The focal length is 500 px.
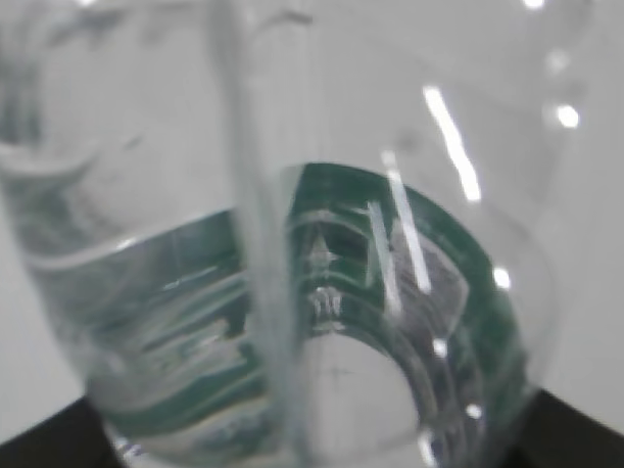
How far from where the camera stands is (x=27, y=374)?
28.0 cm

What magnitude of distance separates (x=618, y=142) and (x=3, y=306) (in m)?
0.334

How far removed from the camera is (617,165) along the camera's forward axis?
26.4 centimetres

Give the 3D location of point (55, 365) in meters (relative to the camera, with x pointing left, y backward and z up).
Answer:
(0.154, -0.309, -0.079)

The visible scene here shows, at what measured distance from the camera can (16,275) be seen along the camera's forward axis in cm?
27.7

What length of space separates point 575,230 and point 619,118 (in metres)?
0.067

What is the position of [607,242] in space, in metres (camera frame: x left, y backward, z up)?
(-0.150, -0.257, -0.004)

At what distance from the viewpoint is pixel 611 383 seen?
24.5 cm

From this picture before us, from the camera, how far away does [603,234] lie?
0.847 ft

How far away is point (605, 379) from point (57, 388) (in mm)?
301

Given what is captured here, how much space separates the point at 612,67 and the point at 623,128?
38 millimetres

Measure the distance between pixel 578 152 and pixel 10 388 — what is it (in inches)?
12.80

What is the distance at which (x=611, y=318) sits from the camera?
0.249 metres

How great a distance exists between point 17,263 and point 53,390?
3.21 inches

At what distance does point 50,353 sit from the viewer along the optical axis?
30.3 cm

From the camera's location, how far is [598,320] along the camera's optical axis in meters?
0.251

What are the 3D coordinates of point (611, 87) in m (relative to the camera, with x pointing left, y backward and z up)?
(-0.165, -0.275, 0.081)

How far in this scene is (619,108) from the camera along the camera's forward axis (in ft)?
0.887
